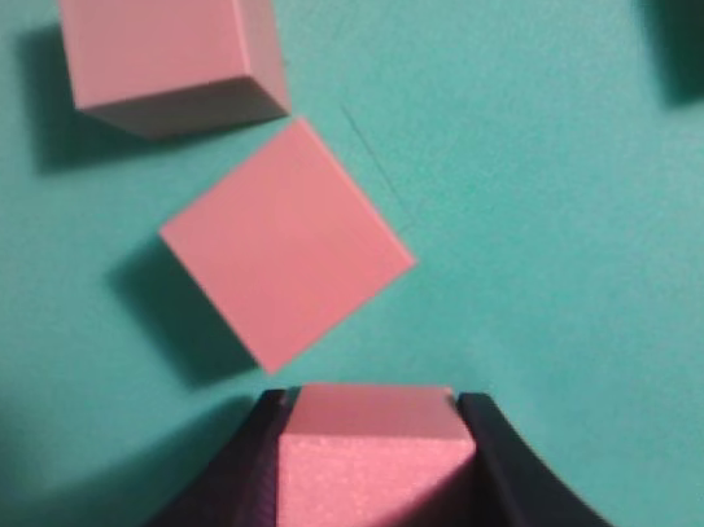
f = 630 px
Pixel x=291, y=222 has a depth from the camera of 10.2 centimetres.
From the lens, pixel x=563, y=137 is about 12.5 centimetres away.
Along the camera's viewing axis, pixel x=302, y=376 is 13.2 centimetres out.
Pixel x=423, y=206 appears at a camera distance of 12.8 centimetres.
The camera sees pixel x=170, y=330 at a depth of 13.4 centimetres.
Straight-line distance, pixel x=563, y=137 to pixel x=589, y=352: 4.3 centimetres.
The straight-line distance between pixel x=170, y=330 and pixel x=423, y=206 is 5.8 centimetres.
